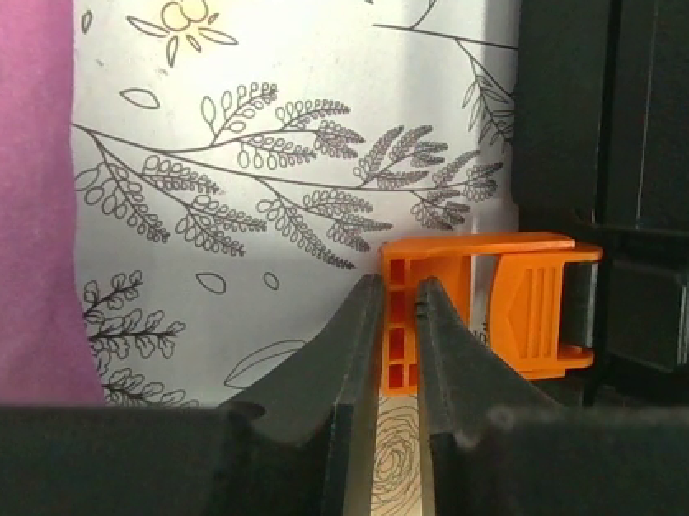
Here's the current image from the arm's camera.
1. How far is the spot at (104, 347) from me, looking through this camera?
around 11.8 cm
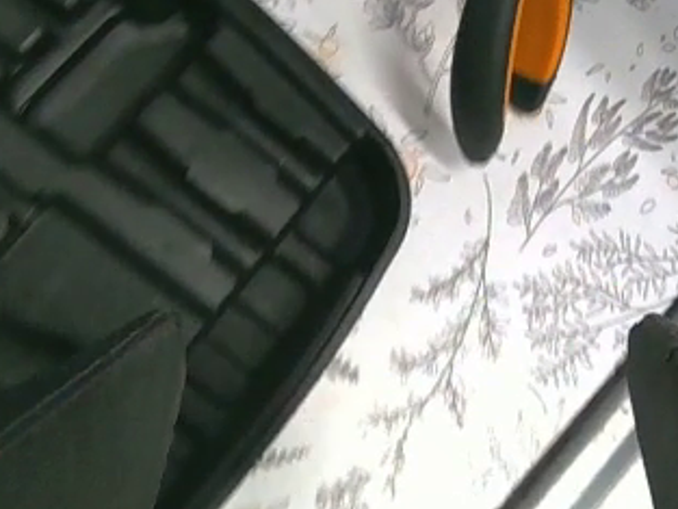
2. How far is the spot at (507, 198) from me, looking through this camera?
around 29.8 cm
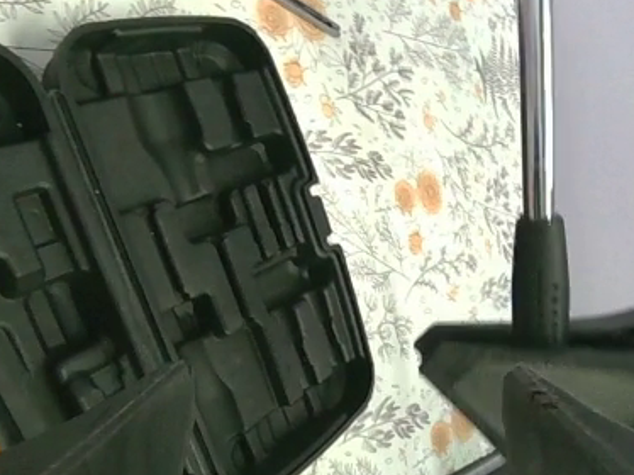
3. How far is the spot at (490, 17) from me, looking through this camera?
around 73.4 cm
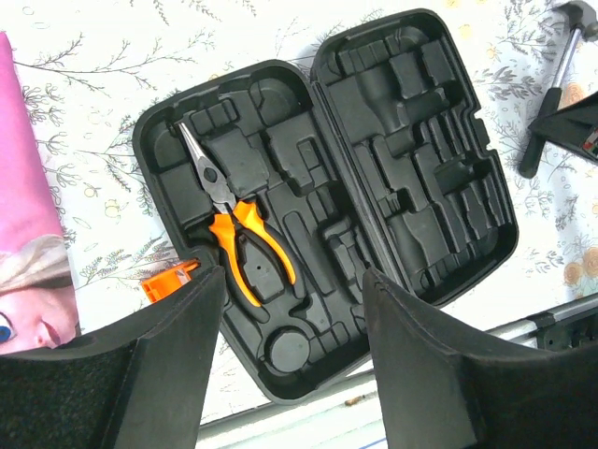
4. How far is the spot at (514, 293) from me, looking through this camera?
around 40.6 cm
